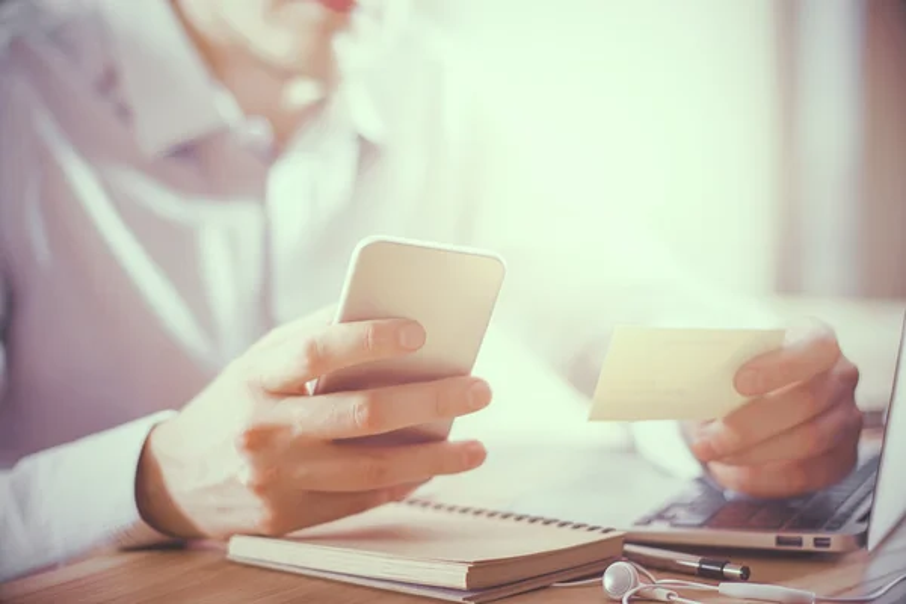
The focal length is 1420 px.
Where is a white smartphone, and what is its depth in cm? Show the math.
Position in the image: (425, 301)
Endpoints: (372, 440), (444, 245)
Size in the image = sqrt((444 - 372)**2 + (440 - 245)**2) = 208 px
Real size ~ 9.1 cm
Distance = focal length * real size / size in the image = 1420 * 9.1 / 208 = 62.1 cm
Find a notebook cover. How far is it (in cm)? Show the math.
Position in the image: (437, 548)
Endpoints: (231, 548), (621, 548)
Size in the image = 621 - 231 = 390 px
Real size ~ 16.9 cm
Distance = focal length * real size / size in the image = 1420 * 16.9 / 390 = 61.5 cm
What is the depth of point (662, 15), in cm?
75.6
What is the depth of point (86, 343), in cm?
85.9
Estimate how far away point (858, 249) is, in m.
0.72
